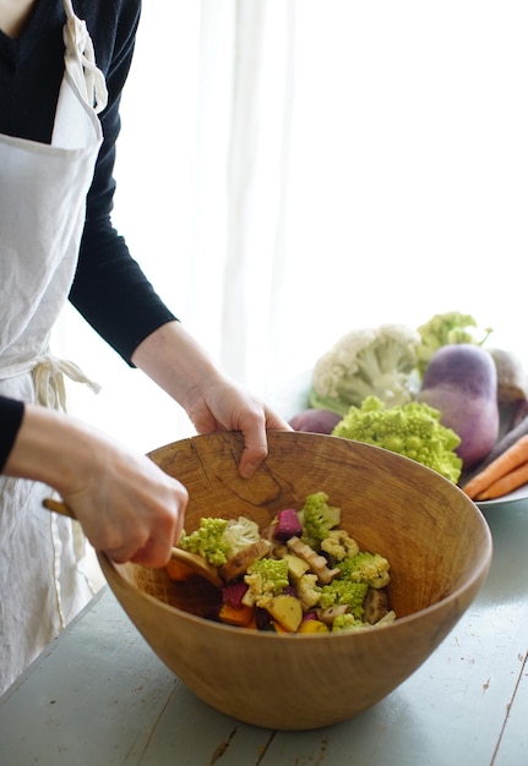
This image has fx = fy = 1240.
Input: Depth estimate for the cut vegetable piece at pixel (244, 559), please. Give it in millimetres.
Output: 1108 mm.
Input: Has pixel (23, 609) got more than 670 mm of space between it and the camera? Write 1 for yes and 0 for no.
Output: 1
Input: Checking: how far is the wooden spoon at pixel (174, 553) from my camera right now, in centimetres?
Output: 107.8 cm.
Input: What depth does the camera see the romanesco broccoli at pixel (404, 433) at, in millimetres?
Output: 1367 mm.
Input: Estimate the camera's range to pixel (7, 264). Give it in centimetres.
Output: 118.9 cm.
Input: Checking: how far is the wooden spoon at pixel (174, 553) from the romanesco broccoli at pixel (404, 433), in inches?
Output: 15.1 in.
